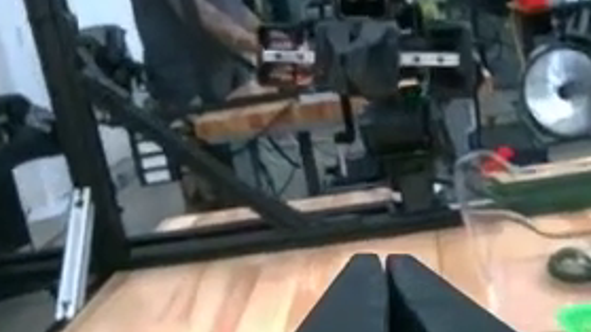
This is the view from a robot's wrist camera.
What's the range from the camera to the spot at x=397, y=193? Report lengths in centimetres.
80.7 centimeters
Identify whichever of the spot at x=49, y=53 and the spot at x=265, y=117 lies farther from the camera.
the spot at x=265, y=117
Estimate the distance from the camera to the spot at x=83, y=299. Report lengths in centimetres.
74.5 centimeters
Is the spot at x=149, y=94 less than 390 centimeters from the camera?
yes
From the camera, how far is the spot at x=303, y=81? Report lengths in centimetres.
62.2 centimeters
